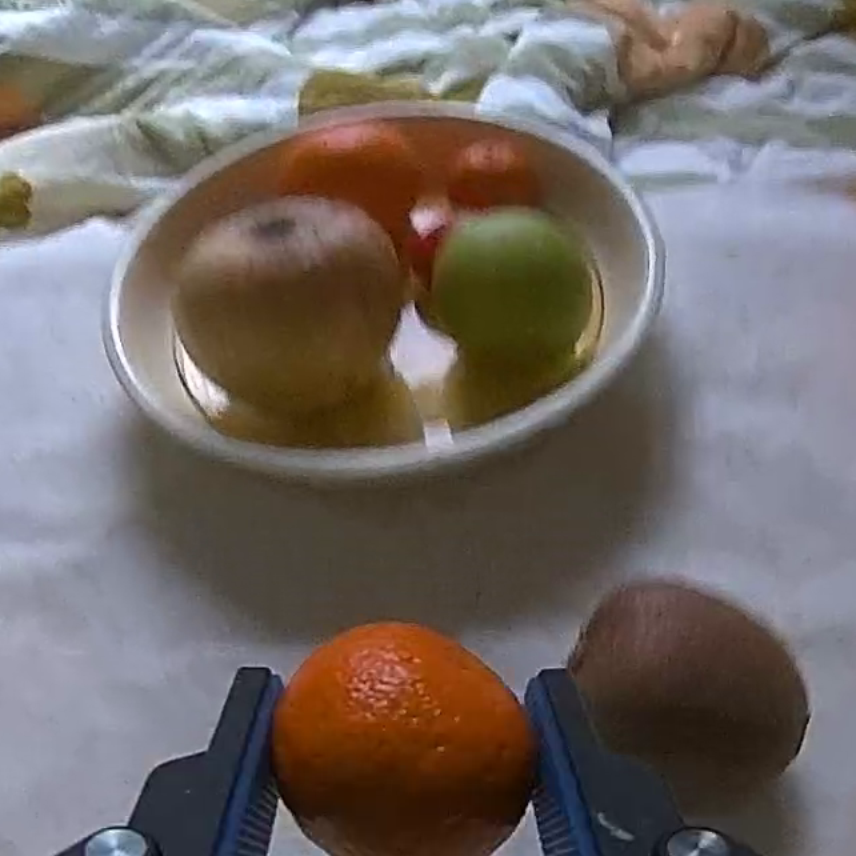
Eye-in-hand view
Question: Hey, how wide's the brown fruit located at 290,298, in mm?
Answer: Maybe 69 mm.

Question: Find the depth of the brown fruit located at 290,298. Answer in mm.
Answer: 227 mm or so.

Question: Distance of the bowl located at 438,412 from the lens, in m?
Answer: About 0.27 m from the camera.

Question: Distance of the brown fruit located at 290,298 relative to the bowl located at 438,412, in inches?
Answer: That's roughly 3 in.

